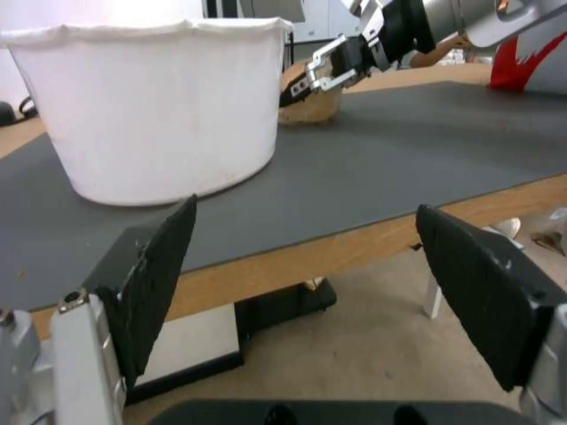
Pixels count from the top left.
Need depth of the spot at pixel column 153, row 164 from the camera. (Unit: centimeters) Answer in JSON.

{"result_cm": 22.6}

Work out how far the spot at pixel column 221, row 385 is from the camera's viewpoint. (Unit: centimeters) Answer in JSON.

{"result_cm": 106.9}

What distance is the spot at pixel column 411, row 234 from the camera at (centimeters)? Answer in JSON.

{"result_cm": 24.2}

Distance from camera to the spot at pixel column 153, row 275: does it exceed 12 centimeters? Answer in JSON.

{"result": false}

